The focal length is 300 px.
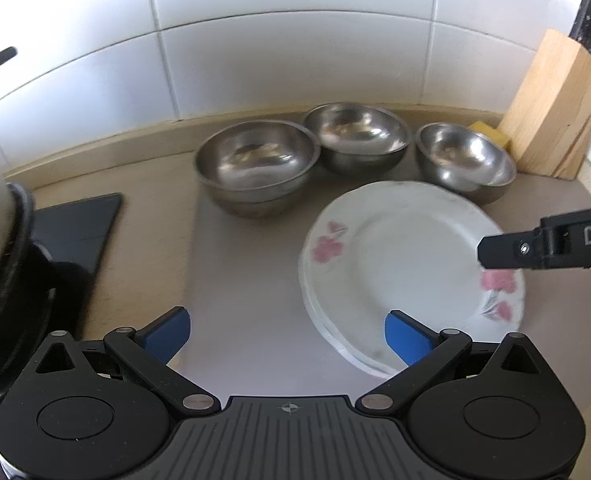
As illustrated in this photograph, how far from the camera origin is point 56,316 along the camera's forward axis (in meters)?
0.208

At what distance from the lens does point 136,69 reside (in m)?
0.282

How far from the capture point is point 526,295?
216 millimetres

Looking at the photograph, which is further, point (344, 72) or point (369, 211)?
point (344, 72)

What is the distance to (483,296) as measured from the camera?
0.194m

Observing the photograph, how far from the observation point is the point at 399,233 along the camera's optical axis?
25.3 cm

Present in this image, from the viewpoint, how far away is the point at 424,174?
0.280 meters

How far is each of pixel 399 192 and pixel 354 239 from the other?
6.6 centimetres

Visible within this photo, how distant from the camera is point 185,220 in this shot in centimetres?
28.7

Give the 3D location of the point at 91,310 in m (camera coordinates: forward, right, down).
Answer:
(0.221, -0.183, 0.063)

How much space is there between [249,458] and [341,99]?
39.0cm

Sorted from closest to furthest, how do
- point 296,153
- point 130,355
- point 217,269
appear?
point 130,355 → point 217,269 → point 296,153

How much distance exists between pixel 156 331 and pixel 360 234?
18.6 cm

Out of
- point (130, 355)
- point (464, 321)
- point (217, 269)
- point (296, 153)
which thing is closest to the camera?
point (130, 355)

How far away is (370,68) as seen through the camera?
1.072ft

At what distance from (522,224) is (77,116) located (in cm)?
57.2

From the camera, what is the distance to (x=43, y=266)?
19.9 cm

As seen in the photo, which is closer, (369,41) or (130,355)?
(130,355)

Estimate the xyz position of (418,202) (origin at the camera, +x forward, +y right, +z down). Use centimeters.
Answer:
(26.1, 11.3, -3.5)

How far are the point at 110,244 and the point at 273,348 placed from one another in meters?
0.201

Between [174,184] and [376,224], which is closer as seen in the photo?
[376,224]

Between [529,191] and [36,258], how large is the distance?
55.5 centimetres

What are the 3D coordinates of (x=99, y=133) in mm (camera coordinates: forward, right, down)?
(332, -267, -147)
